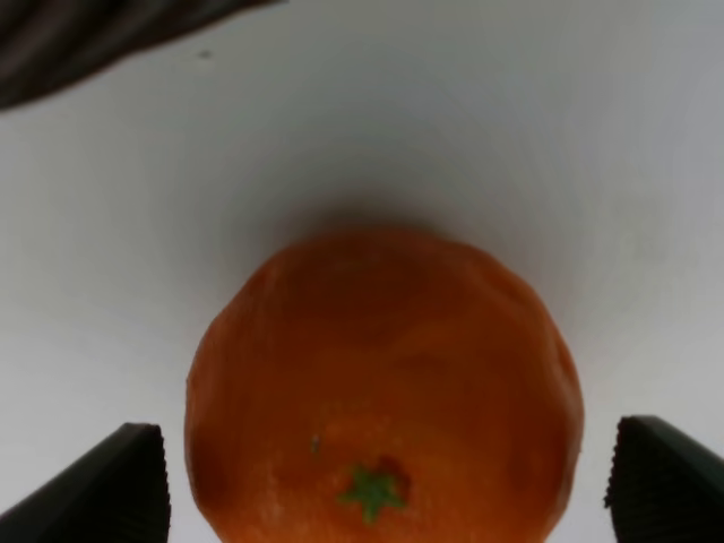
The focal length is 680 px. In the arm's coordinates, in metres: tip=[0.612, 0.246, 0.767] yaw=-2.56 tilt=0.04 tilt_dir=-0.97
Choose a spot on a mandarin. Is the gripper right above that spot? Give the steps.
Mandarin: pixel (385, 389)
Where the gripper would land: (385, 443)
Offset right in the picture: about 0.000 m
Offset up in the picture: about 0.018 m
Picture right, in the arm's axes = (cos(yaw), sin(yaw)) = (cos(-2.56), sin(-2.56)) = (-0.836, -0.549)
Picture up, in the arm's axes = (-sin(yaw), cos(yaw)) = (0.549, -0.836)
Move = offset right * picture right + offset up * picture up = 0.000 * (-0.836, -0.549) + 0.018 * (0.549, -0.836) = (0.010, -0.015) m
Target = tip + move = (0.612, 0.246) + (0.010, -0.015) = (0.622, 0.231) m
Distance to move = sqrt(0.010^2 + (-0.015)^2) = 0.018 m
Lined up (within 0.02 m)? 0.018 < 0.02, so yes
